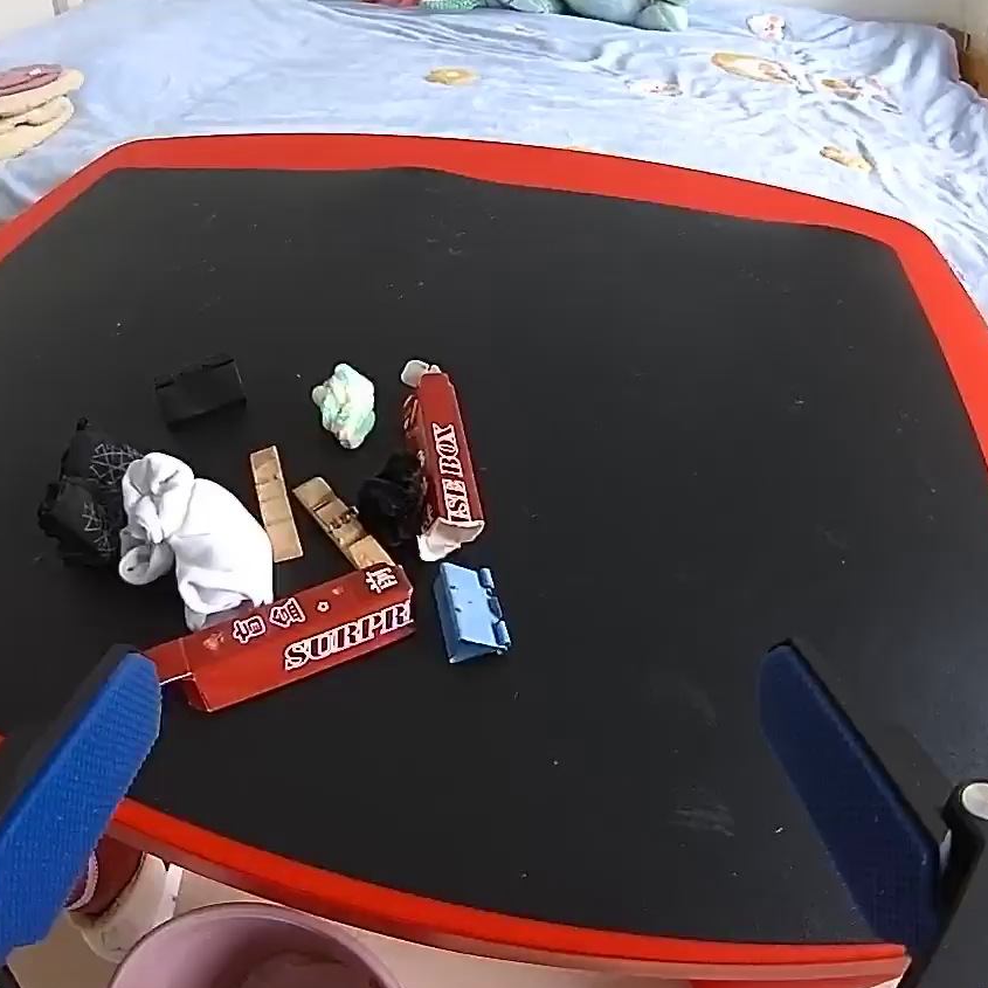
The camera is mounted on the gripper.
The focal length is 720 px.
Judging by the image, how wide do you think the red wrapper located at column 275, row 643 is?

approx. 26 millimeters

